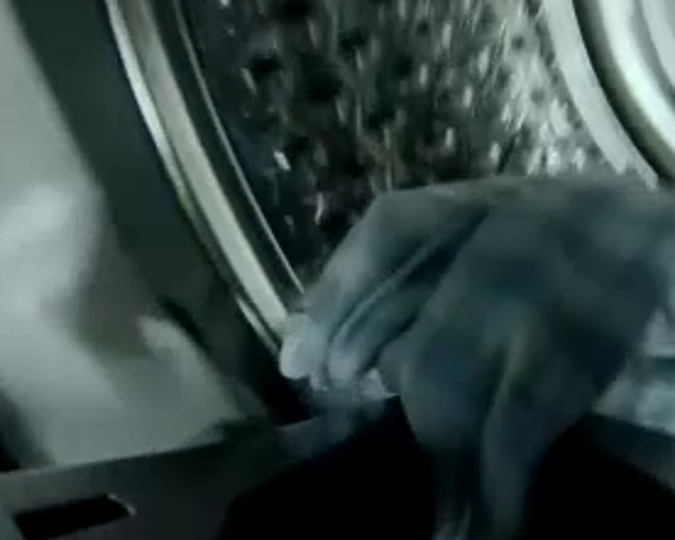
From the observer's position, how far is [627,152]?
10.27 inches

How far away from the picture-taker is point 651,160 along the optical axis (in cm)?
24.6

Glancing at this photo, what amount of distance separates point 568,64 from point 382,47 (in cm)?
18.6

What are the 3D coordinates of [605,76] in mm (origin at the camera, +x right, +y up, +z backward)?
(231, 175, -243)

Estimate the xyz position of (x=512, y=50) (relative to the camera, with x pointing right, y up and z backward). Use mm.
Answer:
(127, 174, -234)

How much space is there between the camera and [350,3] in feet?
0.622

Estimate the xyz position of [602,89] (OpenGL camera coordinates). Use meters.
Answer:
(0.233, 0.166, -0.251)

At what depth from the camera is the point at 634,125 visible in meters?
0.246

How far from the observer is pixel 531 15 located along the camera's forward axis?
22.7cm

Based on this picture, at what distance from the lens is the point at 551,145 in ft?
0.902

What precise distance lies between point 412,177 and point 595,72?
0.212m

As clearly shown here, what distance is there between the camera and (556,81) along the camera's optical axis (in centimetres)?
25.8

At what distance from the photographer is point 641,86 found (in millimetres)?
225

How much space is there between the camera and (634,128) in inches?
9.73

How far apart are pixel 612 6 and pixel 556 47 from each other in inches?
2.55
